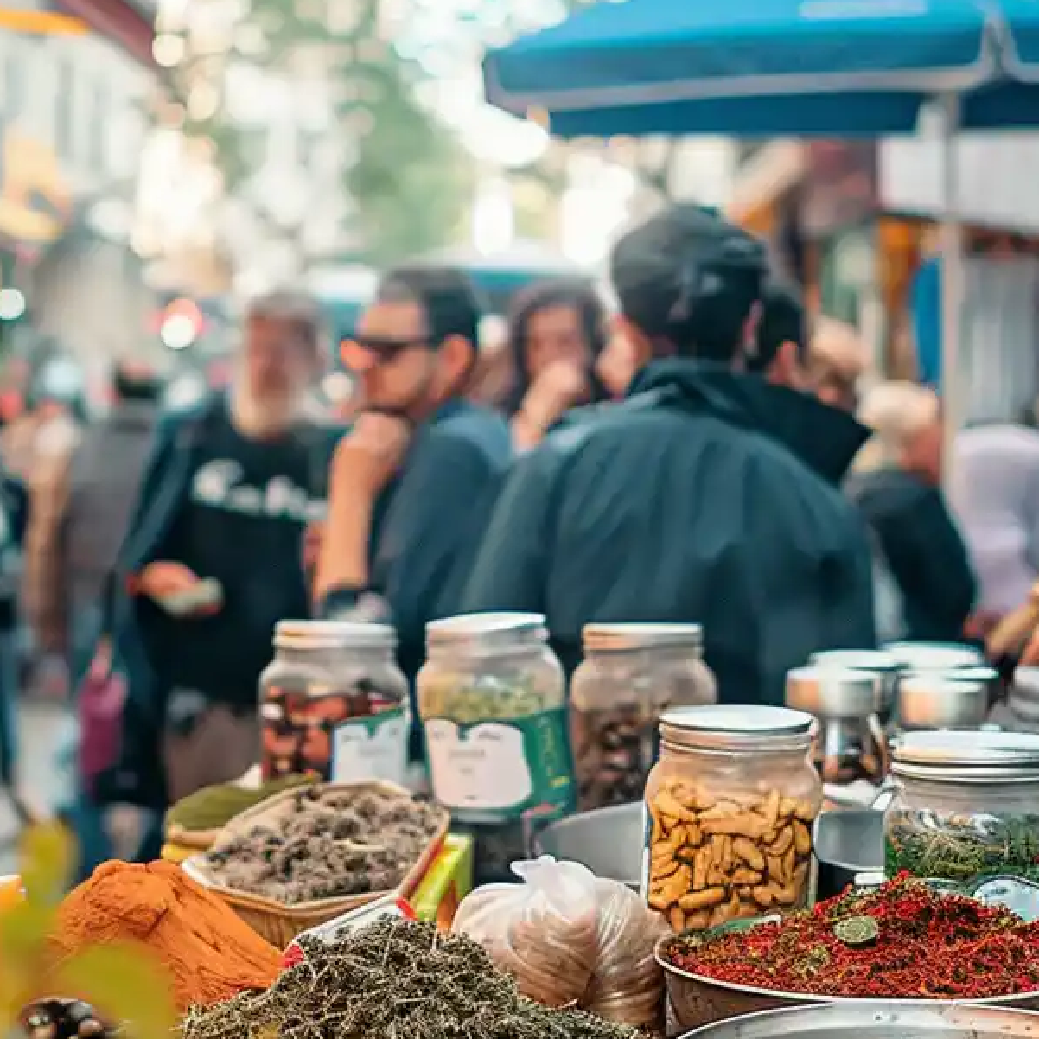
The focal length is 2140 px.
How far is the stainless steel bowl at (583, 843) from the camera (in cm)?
321.3
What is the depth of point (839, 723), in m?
3.465
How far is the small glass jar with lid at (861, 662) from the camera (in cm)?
364.8
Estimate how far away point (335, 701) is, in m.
3.602
